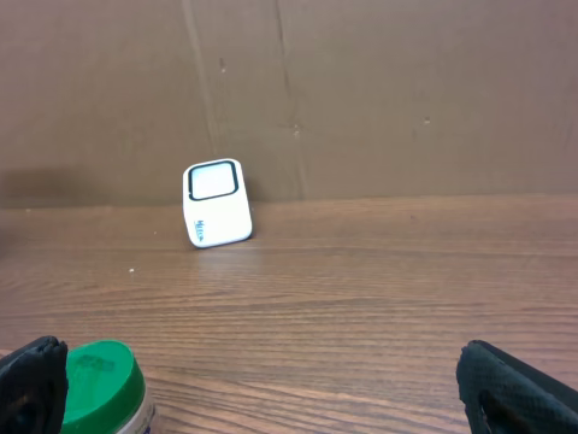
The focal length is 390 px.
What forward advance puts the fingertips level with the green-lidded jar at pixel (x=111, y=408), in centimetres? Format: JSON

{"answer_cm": 8.5}

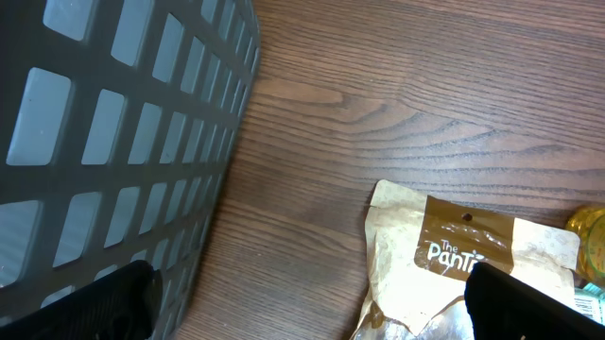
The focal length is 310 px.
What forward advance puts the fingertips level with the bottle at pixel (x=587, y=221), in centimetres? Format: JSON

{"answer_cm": 12.0}

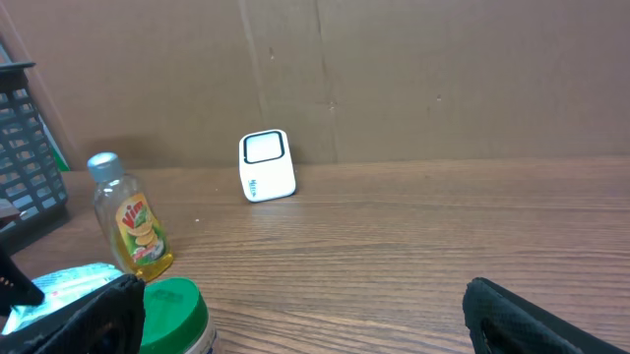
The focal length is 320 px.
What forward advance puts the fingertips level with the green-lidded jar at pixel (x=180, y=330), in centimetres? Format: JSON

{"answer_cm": 8.7}

